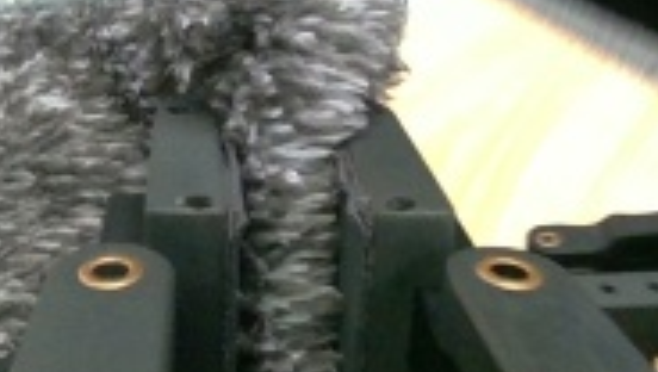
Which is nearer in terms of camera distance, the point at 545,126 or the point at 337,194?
the point at 337,194

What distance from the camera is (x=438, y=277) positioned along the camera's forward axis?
87 millimetres

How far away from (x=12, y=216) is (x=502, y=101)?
29.7 cm

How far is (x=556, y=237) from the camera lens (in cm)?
19.6

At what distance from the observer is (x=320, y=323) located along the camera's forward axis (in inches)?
3.74

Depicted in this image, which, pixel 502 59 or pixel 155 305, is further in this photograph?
pixel 502 59

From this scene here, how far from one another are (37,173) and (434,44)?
0.305 m

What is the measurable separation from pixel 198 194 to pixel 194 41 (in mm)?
29

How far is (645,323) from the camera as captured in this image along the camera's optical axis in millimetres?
182

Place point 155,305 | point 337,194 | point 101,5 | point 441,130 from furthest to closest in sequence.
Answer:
point 441,130 > point 101,5 > point 337,194 > point 155,305

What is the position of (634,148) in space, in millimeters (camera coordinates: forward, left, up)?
(380, -139, 18)

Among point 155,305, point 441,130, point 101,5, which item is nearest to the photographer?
point 155,305

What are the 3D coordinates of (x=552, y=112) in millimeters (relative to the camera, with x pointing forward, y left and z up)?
(385, -104, 35)

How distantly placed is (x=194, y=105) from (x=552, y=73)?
32.8cm

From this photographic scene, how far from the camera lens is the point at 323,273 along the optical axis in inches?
3.79

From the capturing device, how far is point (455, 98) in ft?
1.235

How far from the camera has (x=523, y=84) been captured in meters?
0.396

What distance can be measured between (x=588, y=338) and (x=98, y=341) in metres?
0.042

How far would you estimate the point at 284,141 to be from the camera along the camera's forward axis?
0.100 m

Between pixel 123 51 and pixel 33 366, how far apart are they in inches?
2.71

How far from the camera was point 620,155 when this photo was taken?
0.374 meters

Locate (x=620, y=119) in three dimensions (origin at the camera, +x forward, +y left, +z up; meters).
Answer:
(0.393, -0.137, 0.032)
